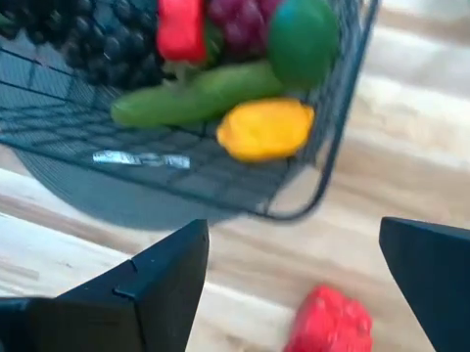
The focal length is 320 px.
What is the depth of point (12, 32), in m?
0.213
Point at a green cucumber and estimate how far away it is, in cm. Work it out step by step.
Position in the image: (174, 106)
Edges: (192, 81), (203, 121)
Apparent size = √((203 − 192)² + (121 − 81)²) = 41 px
Physical size ≈ 3.3 cm
Distance from the camera = focal length × physical size / apparent size = 320 × 3.3 / 41 = 25.8 cm
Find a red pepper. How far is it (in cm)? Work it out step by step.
Position in the image: (180, 43)
Edges: (158, 31), (203, 31)
Apparent size = 203 − 158 = 45 px
Physical size ≈ 3.2 cm
Distance from the camera = focal length × physical size / apparent size = 320 × 3.2 / 45 = 22.8 cm
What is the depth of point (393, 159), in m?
0.285
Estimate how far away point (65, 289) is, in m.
0.318
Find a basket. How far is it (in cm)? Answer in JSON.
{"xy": [52, 122], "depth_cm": 31.2}
